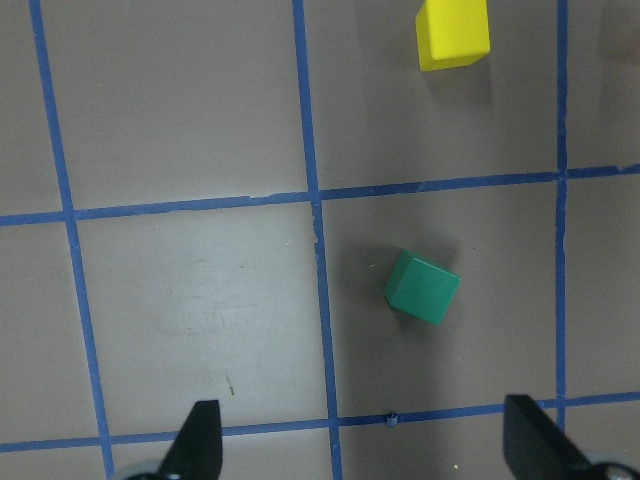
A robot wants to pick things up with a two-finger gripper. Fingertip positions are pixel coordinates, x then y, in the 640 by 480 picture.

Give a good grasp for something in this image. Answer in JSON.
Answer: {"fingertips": [[404, 319], [434, 247]]}

